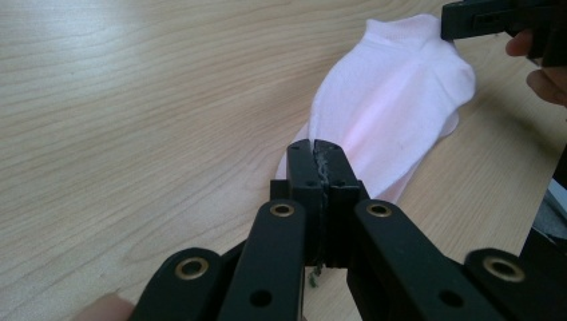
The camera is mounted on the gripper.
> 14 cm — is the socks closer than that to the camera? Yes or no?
no
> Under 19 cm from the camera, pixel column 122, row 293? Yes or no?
yes
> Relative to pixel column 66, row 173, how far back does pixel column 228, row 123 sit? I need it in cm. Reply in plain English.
My estimate is 4.2 cm.
